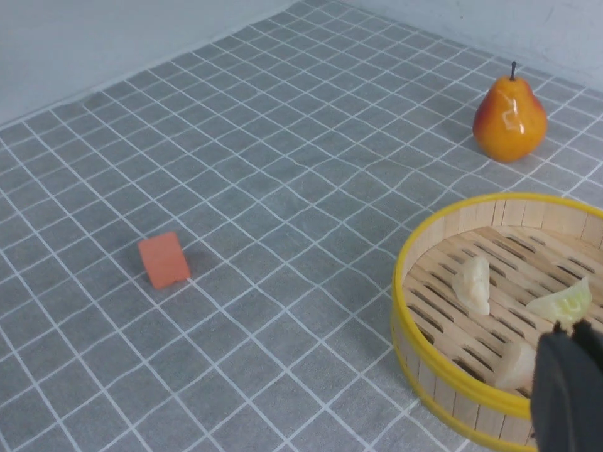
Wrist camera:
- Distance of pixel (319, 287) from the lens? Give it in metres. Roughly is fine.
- Around 0.54 m.
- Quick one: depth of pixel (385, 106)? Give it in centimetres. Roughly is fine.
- Around 76 cm.
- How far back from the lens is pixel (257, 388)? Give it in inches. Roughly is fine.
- Estimated at 19 in.
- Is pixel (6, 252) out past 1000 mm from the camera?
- No
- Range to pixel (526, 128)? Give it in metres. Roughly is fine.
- Somewhere near 0.60 m.
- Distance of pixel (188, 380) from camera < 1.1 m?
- Yes
